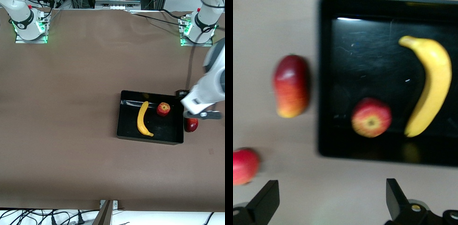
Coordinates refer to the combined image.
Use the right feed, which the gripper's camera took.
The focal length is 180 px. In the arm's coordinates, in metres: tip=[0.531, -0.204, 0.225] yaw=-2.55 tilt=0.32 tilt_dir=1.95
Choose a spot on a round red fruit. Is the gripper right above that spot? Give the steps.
Round red fruit: at (237, 166)
Going straight down, the gripper lands at: (347, 100)
Gap right in the picture ≈ -0.231 m
Gap up in the picture ≈ -0.123 m
Picture right, in the arm's axes = (cos(yaw), sin(yaw)) = (cos(-2.55), sin(-2.55)) = (-0.830, -0.558)
Picture up, in the arm's axes = (-sin(yaw), cos(yaw)) = (0.558, -0.830)
Move = gap right × picture right + gap up × picture up = -0.231 × (-0.830, -0.558) + (-0.123) × (0.558, -0.830) = (0.123, 0.231) m
New position = tip + move = (0.531, -0.204) + (0.123, 0.231) = (0.654, 0.027) m
Length of the move = √(0.123² + 0.231²) = 0.262 m
Lined up (within 0.02 m)? 0.262 ≥ 0.02, so no
